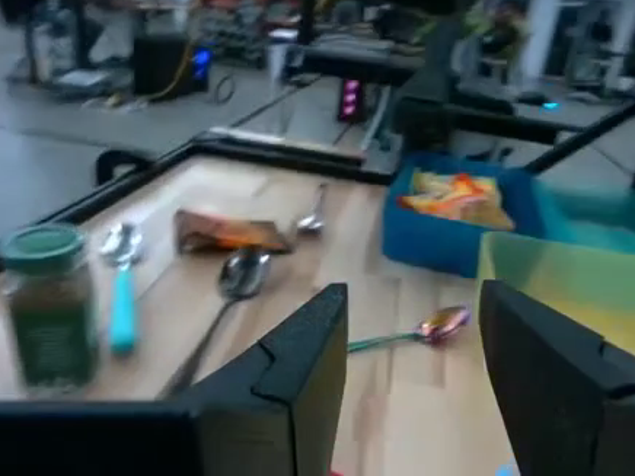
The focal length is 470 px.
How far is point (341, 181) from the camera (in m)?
0.77
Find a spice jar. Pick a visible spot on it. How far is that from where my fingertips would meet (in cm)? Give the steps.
Where the fingertips would meet: at (414, 301), depth ≈ 11.0 cm
Spice jar: at (48, 277), depth ≈ 27.8 cm
Ahead = object depth − fingertip depth = 27.8 − 11.0 = 16.8 cm
Right of the fingertips ≈ -20.2 cm
Down from the fingertips ≈ 1.6 cm
Total distance = √(ahead² + right² + down²) = √(16.8² + (-20.2)² + 1.6²) = 26.3 cm
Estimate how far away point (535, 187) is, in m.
0.64
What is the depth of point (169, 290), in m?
0.43
